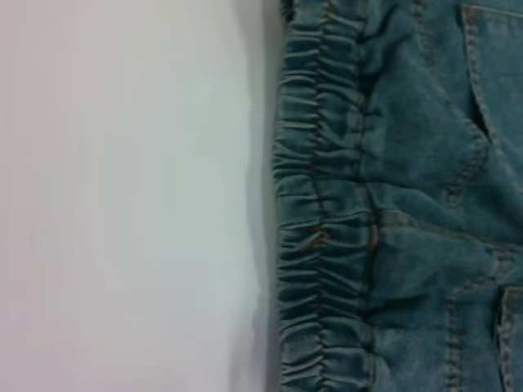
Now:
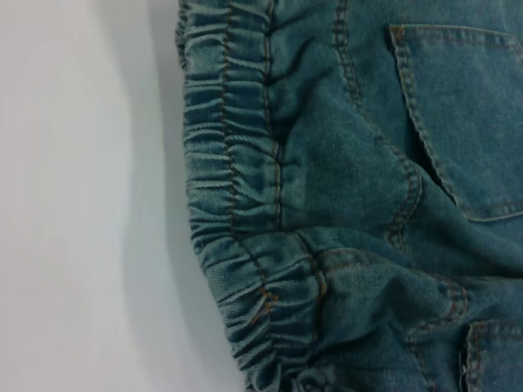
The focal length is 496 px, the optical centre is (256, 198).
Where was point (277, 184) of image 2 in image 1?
[358, 132]
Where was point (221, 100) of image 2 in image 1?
[318, 51]
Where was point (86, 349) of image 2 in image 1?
[191, 251]
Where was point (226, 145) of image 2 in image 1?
[316, 92]
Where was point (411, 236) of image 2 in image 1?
[465, 199]
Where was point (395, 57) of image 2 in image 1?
[464, 34]
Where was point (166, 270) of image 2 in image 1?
[258, 195]
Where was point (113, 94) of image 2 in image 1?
[225, 33]
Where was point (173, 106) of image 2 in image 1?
[273, 51]
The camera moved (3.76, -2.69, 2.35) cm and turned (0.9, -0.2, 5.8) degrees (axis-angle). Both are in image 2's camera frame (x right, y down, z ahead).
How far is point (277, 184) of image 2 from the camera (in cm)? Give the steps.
In image 1: (358, 132)
Lens distortion: small
Corrected for the turn = (358, 132) rotated by (-0.9, 0.2, -5.8) degrees = (353, 130)
Shift in x = 353 - 277 = 76 px
Pixels from centre = 353 - 256 = 97 px
Depth = (focal length * move right - pixels from centre * move ahead) / shift = (496 * 3.76 - 97 * 2.35) / 76 = (1864.96 - 227.95) / 76 = 1637.01 / 76 = 21.5 cm
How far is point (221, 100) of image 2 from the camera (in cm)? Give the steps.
In image 1: (318, 51)
Lens distortion: small
Corrected for the turn = (318, 51) rotated by (-0.9, 0.2, -5.8) degrees = (305, 54)
Shift in x = 305 - 221 = 84 px
Pixels from centre = 305 - 256 = 49 px
Depth = (focal length * move right - pixels from centre * move ahead) / shift = (496 * 3.76 - 49 * 2.35) / 84 = (1864.96 - 115.15) / 84 = 1749.81 / 84 = 20.8 cm
